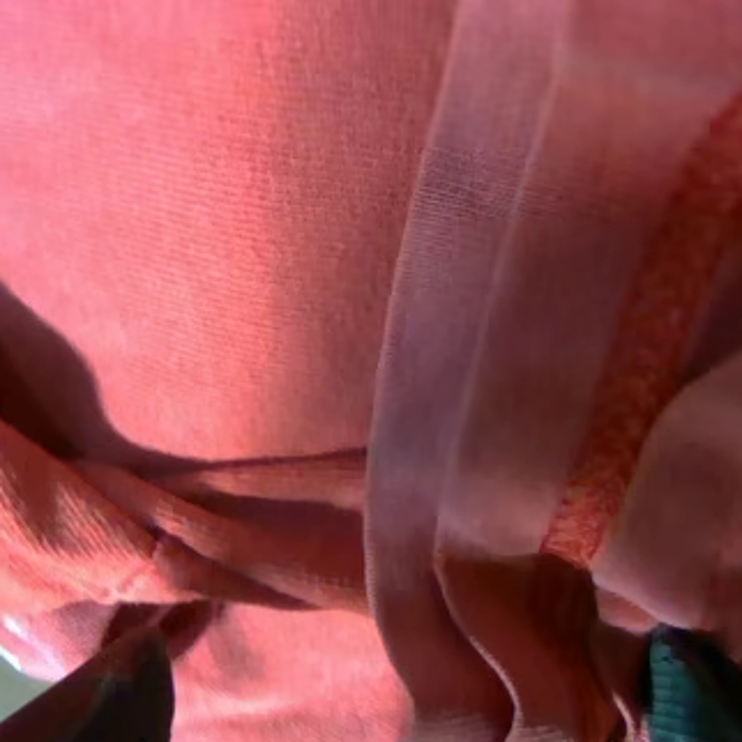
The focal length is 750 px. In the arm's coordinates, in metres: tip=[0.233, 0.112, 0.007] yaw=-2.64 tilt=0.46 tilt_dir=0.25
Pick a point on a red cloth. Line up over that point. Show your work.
Red cloth: at (226, 337)
Spot straight below the gripper: (439, 641)
Error right in the picture ≈ -0.033 m
Error up in the picture ≈ 0.040 m
Picture right, in the arm's axes = (cos(yaw), sin(yaw)) = (cos(-2.64), sin(-2.64)) = (-0.877, -0.481)
Picture up, in the arm's axes = (-sin(yaw), cos(yaw)) = (0.481, -0.877)
Move = error right × picture right + error up × picture up = -0.033 × (-0.877, -0.481) + 0.040 × (0.481, -0.877) = (0.048, -0.019) m
Target = tip + move = (0.233, 0.112) + (0.048, -0.019) = (0.281, 0.093) m
Length of the move = √(0.048² + (-0.019)²) = 0.052 m
Lined up before moving (within 0.02 m)? 0.052 ≥ 0.02, so no
